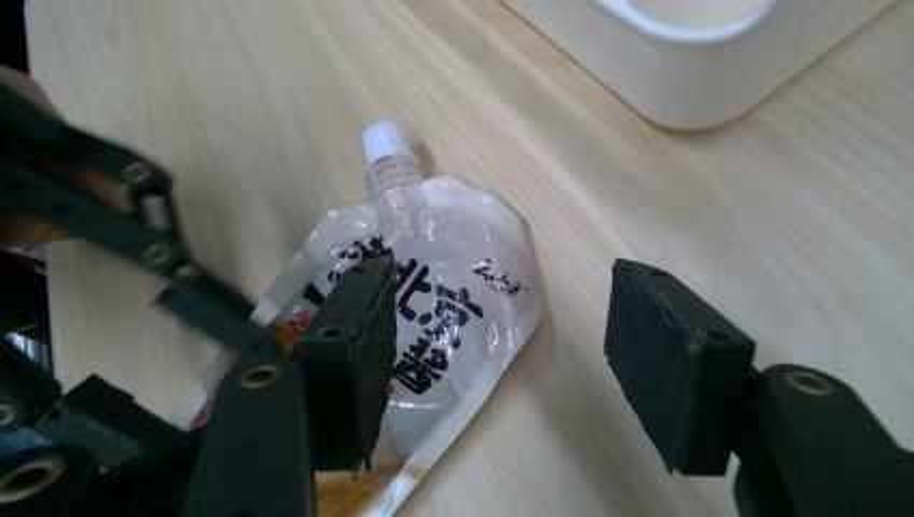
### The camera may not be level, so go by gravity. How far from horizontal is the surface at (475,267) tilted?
Approx. 7 degrees.

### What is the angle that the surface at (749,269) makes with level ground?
Approx. 0 degrees.

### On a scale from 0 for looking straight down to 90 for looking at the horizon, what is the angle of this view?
Approx. 29 degrees.

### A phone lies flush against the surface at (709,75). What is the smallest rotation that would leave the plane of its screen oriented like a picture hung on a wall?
Approx. 10 degrees.

